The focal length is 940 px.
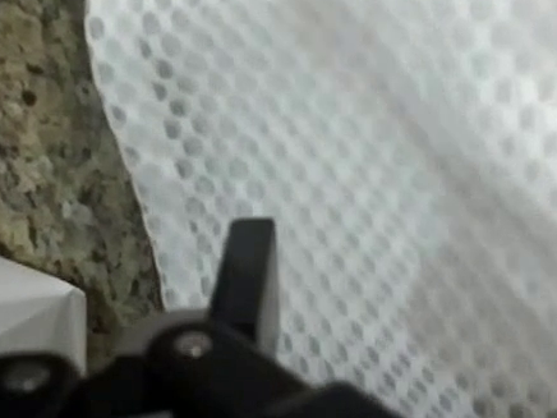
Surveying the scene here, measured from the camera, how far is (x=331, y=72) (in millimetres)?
186

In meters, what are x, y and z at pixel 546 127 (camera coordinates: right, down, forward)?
(0.050, -0.015, 0.169)

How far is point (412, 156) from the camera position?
0.184 m

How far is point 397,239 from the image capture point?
0.630ft

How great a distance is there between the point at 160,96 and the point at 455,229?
7.0 centimetres

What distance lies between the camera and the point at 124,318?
32.1 centimetres

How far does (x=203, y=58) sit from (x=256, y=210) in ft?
0.115

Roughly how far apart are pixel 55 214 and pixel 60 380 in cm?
21.3

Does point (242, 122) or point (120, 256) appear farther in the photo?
point (120, 256)

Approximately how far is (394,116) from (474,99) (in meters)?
0.017

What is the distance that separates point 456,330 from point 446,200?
0.028m

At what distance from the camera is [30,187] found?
320 mm

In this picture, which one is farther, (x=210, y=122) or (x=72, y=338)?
(x=72, y=338)

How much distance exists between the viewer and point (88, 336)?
331mm

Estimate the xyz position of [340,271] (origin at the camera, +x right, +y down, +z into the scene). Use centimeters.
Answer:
(1.4, 1.3, 20.2)

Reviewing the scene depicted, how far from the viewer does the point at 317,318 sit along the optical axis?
208 mm

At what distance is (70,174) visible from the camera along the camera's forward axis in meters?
0.310

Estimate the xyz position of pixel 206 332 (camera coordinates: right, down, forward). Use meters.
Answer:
(-0.009, 0.016, 0.120)

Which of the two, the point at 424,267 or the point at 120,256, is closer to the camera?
the point at 424,267

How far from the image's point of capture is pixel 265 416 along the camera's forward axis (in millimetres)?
96

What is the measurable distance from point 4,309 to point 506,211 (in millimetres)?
184
